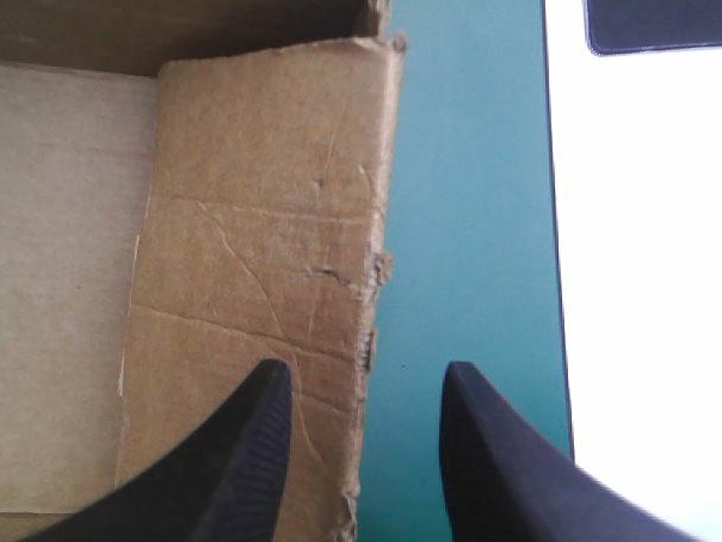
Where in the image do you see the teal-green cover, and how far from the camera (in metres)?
[469,168], 0.247 metres

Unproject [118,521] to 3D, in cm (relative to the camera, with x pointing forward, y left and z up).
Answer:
(6.7, 2.7, -2.8)

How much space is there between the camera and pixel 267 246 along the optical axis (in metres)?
0.166

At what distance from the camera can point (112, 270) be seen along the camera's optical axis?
24.5 centimetres

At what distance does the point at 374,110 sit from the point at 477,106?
0.394 feet

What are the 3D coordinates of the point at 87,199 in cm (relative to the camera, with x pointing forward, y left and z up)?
(24.0, 11.1, 2.9)

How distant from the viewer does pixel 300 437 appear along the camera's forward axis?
6.13 inches

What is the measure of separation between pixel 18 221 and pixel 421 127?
167 millimetres

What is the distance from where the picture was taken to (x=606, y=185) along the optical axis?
0.265 m

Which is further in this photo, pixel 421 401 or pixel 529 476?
pixel 421 401

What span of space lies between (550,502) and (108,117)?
225 mm

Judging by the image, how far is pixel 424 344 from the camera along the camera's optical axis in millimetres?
249

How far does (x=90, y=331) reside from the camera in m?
0.246

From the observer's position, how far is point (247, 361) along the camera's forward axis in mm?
171

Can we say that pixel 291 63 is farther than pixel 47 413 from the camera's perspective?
No

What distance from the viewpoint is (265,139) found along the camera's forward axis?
0.166 m

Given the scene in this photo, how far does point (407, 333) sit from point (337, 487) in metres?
0.108

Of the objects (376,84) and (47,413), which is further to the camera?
(47,413)
